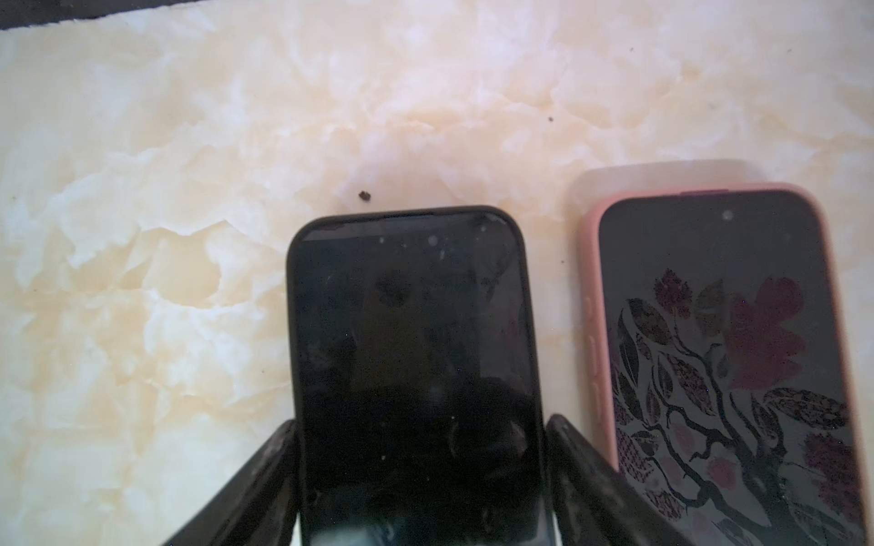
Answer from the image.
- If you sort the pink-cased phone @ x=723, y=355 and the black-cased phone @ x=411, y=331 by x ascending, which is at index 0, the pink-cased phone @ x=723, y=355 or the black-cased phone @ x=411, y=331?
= the black-cased phone
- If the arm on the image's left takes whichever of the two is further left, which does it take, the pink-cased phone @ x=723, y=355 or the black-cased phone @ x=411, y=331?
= the black-cased phone
